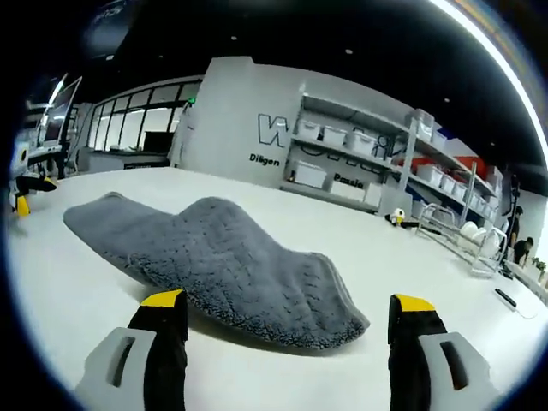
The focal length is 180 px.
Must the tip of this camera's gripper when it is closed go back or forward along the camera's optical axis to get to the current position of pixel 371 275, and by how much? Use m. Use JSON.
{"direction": "forward", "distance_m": 0.152}

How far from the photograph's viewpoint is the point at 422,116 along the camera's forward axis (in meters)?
1.70

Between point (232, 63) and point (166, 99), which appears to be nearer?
point (232, 63)

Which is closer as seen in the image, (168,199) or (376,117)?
(168,199)

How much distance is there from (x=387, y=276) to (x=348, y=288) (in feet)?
0.36

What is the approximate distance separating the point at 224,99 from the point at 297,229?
2.79 m

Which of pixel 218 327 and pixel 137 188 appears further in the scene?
pixel 137 188

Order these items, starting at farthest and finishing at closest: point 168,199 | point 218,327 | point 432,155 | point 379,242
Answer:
1. point 432,155
2. point 379,242
3. point 168,199
4. point 218,327

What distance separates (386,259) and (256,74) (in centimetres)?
308.2

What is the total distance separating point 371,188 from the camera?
2177 mm

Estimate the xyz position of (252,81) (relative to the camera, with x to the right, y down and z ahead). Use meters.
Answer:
(-0.516, -2.084, 2.278)

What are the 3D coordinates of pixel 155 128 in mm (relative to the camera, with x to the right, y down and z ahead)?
(-3008, -1974, 3074)

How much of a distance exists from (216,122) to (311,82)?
5.320 feet

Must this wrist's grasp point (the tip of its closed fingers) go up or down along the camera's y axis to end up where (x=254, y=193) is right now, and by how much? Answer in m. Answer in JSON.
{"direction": "up", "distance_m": 0.138}

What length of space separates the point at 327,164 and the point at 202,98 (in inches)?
89.71

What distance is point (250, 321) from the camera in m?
0.12

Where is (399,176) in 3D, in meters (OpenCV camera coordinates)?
(1.798, -0.579, 2.402)

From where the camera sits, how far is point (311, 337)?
124 mm

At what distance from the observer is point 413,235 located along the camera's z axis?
0.72m

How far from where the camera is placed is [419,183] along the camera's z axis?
2427mm

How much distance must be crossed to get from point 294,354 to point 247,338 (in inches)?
1.61

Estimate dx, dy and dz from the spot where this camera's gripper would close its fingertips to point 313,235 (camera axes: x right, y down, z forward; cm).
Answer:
(5.7, -0.5, 29.8)

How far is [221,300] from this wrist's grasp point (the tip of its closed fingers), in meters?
0.06

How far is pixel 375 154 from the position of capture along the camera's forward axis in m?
2.49

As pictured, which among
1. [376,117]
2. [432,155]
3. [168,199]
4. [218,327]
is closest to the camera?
[218,327]

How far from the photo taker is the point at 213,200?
0.716 ft

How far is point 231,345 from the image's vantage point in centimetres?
11.3
